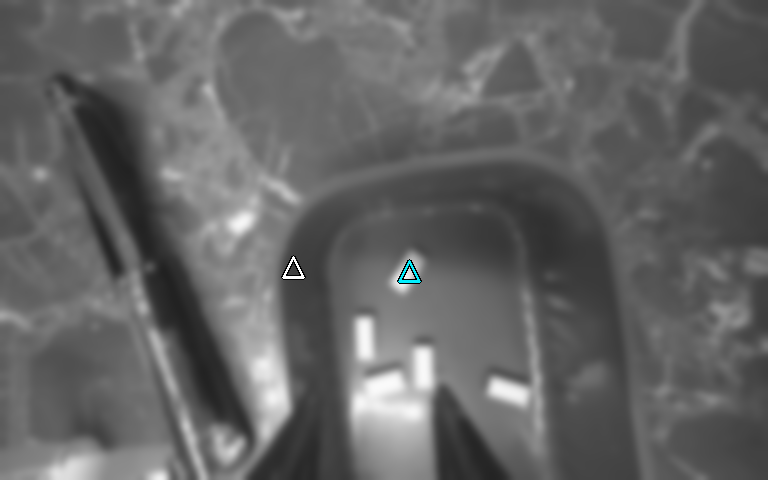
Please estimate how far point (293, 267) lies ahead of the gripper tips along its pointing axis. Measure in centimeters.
6.1
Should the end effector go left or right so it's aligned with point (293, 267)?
left
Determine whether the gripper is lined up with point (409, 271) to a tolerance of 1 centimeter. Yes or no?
No
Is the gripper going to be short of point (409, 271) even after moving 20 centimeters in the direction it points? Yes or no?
No
